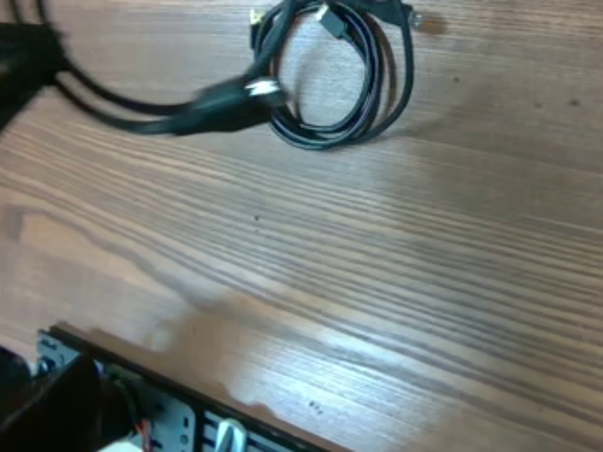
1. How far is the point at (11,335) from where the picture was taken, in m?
0.732
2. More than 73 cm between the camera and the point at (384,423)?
no
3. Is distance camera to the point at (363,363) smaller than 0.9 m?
yes
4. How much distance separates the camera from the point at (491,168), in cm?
37.1
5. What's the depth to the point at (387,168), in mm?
415
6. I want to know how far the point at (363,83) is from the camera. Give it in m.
0.414
